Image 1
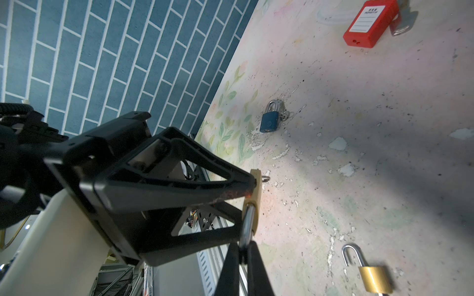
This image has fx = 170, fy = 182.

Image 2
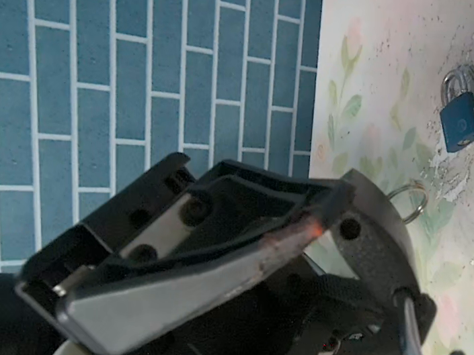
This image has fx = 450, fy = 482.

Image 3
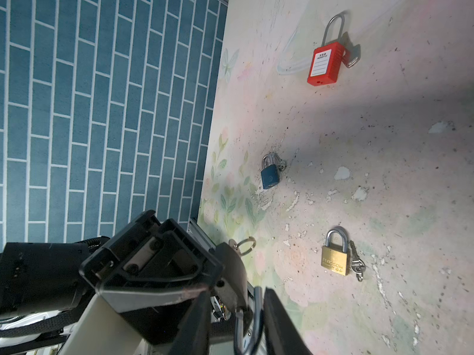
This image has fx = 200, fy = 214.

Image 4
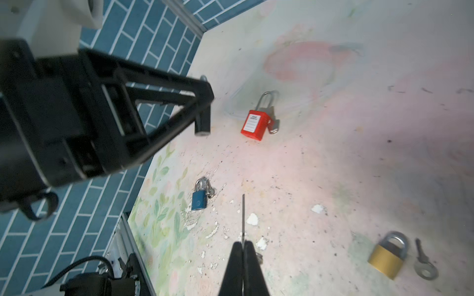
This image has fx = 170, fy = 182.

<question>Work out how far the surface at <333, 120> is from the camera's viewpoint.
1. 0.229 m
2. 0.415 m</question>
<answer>1</answer>
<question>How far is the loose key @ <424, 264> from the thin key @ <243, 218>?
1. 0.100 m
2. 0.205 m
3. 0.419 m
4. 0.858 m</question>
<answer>2</answer>
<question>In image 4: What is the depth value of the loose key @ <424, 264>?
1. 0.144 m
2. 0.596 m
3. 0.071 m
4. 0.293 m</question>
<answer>1</answer>
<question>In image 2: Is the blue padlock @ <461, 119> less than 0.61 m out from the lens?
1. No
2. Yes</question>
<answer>2</answer>
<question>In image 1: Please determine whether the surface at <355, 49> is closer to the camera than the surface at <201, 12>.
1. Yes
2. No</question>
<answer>1</answer>
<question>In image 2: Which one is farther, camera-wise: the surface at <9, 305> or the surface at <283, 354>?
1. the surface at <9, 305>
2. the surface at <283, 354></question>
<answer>1</answer>
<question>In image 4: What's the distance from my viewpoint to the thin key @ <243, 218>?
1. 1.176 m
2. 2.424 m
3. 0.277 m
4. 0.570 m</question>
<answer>3</answer>
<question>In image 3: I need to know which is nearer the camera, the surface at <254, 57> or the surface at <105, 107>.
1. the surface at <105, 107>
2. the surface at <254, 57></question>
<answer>2</answer>
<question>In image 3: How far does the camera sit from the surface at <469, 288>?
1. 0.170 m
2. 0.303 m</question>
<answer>1</answer>
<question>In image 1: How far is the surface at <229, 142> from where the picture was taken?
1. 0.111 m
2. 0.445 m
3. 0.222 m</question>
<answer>2</answer>
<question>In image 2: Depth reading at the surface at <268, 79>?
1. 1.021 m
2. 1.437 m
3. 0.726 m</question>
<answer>3</answer>
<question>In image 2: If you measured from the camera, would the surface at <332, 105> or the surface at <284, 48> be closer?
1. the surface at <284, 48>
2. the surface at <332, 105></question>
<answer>2</answer>
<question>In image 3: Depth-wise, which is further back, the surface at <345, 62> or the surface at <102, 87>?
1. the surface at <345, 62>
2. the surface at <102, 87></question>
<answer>2</answer>
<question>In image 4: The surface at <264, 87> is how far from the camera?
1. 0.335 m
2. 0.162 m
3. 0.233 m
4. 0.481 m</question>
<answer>1</answer>
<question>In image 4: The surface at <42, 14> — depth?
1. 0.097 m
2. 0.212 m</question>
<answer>1</answer>
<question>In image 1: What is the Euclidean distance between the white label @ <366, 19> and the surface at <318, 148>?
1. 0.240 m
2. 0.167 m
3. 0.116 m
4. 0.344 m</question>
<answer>2</answer>
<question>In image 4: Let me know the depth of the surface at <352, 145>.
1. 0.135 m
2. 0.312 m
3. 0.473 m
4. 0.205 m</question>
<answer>4</answer>
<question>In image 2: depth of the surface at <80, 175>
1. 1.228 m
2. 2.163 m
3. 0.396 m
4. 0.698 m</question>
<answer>4</answer>
